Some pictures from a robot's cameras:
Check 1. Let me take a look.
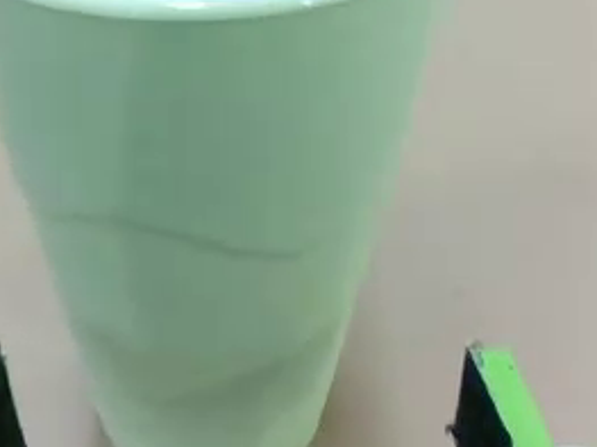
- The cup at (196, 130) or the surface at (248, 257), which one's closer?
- The cup at (196, 130)
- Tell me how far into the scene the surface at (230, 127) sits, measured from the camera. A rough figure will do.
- About 4 inches
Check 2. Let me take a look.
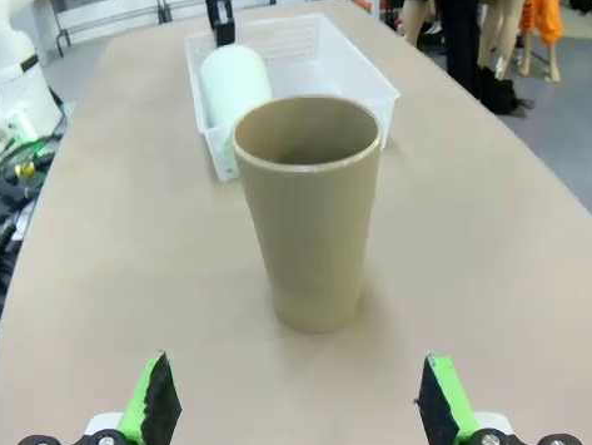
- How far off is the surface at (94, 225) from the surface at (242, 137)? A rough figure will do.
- About 10 inches
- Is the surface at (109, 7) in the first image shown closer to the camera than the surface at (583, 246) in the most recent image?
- Yes
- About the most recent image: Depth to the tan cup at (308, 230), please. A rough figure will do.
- About 10 inches
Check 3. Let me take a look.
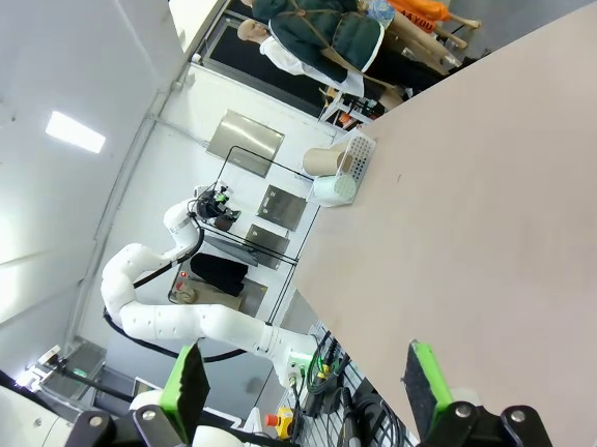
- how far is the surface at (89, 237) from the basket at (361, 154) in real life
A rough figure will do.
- About 147 inches
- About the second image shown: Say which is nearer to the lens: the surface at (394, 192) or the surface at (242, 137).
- The surface at (242, 137)
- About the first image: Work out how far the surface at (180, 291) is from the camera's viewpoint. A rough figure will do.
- About 6 inches
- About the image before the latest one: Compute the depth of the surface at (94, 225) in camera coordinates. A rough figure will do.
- About 18 inches
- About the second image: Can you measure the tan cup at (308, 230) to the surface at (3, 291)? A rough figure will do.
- About 21 inches
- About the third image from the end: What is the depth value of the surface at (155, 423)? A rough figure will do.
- About 7 inches
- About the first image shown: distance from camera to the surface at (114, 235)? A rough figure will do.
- About 5 inches
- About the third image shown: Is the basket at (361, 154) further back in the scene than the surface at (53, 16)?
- No
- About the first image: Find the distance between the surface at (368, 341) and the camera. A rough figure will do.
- About 10 inches
